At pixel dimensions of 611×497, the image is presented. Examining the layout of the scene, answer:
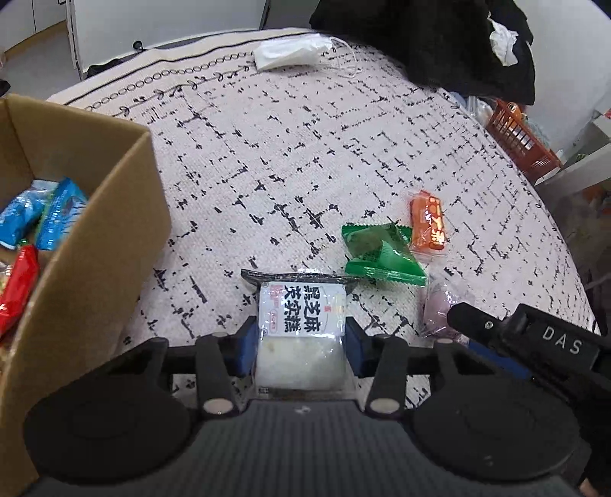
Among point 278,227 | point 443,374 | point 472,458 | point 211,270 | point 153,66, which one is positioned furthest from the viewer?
point 153,66

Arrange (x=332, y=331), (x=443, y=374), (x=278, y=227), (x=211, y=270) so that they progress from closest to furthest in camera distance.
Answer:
1. (x=443, y=374)
2. (x=332, y=331)
3. (x=211, y=270)
4. (x=278, y=227)

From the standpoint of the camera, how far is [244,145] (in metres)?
0.227

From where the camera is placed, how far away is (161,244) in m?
0.155

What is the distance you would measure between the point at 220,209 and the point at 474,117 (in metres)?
0.397

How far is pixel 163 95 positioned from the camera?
9.25 inches

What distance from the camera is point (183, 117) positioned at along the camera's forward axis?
22.8 centimetres

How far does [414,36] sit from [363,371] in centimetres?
43.7

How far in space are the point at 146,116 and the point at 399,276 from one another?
263 millimetres

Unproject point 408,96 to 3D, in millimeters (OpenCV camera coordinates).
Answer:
(149, -223, 335)

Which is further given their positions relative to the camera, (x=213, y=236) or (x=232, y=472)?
(x=213, y=236)

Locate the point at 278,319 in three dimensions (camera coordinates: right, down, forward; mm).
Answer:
(-12, 30, 133)

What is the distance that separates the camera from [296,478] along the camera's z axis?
0.040 meters

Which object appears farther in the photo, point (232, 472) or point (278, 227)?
point (278, 227)

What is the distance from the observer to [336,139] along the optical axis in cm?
25.6

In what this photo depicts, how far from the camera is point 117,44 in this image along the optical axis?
2.425 feet

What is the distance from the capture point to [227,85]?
265 millimetres

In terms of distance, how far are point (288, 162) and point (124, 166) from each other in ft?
0.505

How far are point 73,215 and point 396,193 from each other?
249 millimetres

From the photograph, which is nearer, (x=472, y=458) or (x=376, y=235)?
(x=472, y=458)

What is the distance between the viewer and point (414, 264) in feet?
0.571

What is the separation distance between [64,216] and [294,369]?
155 millimetres

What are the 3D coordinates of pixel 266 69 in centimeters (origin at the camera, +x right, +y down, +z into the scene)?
(-4.3, -22.6, 29.0)
